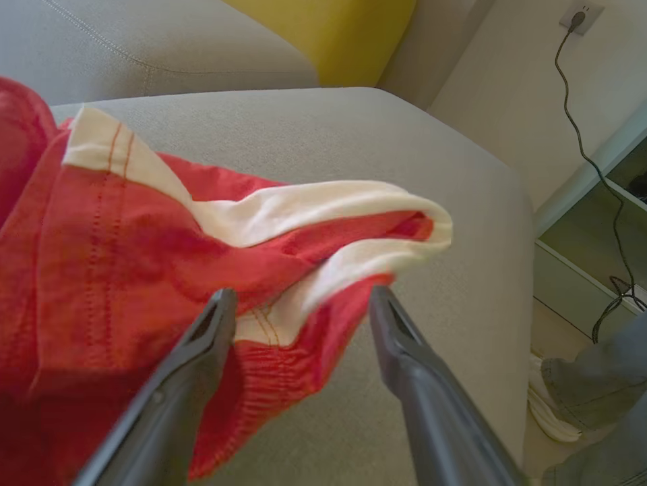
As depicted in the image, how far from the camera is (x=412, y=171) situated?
1.351ft

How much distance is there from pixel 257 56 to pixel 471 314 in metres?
0.544

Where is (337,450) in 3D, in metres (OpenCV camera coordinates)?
(0.007, 0.098, 0.158)

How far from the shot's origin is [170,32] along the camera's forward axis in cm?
49.0

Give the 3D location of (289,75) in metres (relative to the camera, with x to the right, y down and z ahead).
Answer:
(-0.065, -0.319, 0.633)

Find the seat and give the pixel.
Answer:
(341, 127)

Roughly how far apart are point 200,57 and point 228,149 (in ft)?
0.980

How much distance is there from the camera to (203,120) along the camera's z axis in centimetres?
31.2

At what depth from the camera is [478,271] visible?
1.034 feet

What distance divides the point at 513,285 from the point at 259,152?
0.875 feet

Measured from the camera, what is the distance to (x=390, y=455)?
166mm

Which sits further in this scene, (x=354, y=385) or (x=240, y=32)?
(x=240, y=32)

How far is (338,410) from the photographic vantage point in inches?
6.73

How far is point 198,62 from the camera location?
0.488 metres

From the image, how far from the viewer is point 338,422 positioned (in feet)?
0.547

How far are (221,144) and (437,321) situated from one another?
0.757ft

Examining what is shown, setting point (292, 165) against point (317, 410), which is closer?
point (317, 410)

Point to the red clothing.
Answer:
(37, 270)

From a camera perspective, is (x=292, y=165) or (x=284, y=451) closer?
(x=284, y=451)
